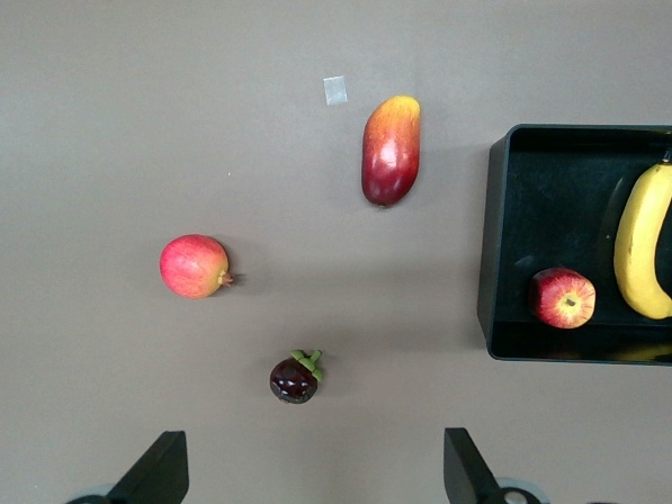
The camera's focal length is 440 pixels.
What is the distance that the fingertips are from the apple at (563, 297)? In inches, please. 16.1 inches
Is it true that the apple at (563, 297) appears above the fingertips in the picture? yes
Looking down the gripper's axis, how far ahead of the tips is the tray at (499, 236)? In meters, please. 0.297 meters
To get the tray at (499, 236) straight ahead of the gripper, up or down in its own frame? up
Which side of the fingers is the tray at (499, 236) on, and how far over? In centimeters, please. 16.9 centimeters to the right
